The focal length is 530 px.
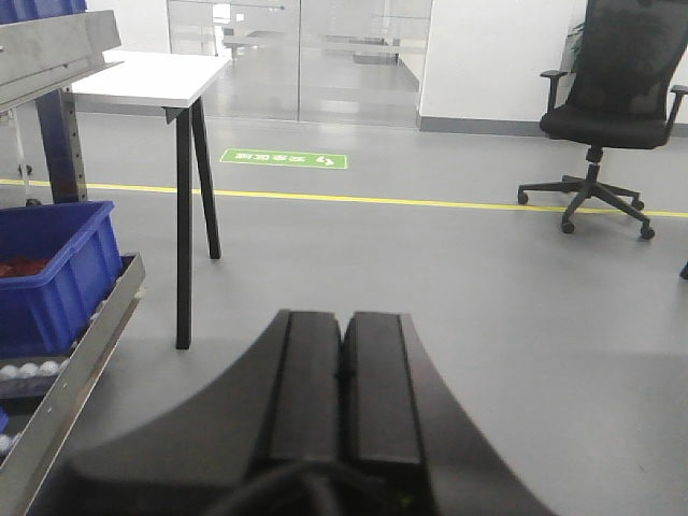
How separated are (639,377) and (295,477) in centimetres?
175.5

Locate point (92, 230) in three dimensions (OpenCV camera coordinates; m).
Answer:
(-0.482, -0.010, 1.056)

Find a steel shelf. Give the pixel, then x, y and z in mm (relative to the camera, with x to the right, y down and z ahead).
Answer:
(81, 367), at (-449, 233, 940)

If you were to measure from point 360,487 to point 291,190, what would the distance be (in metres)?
2.680

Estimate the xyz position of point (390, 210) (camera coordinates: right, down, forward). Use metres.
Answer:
(0.274, -0.124, 2.581)

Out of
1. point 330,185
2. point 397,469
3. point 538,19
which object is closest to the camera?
point 397,469

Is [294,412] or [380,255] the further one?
[380,255]

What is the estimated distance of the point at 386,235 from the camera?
7.570 ft

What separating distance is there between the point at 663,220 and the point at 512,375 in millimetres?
1639

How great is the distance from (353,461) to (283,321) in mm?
38

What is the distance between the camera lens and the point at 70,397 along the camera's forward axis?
2.936ft

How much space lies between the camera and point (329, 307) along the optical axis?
177.1 centimetres

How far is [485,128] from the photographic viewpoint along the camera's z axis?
396.3 cm

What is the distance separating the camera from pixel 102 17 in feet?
3.225

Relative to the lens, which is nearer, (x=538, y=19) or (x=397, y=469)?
(x=397, y=469)

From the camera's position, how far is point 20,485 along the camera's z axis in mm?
759

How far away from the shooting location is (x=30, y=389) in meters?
0.892

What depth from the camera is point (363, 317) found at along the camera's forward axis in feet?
0.360
